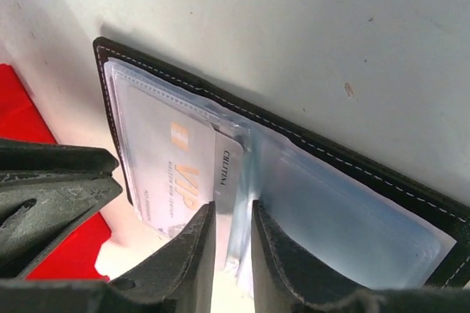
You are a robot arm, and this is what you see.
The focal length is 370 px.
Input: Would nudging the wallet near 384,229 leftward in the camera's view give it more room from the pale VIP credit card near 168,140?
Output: no
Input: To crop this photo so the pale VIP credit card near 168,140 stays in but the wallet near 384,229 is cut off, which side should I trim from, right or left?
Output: right
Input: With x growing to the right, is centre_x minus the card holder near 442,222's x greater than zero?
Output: no
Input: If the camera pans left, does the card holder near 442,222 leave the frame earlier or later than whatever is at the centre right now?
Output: earlier
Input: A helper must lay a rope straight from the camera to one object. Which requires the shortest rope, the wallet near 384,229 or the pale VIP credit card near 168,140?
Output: the wallet
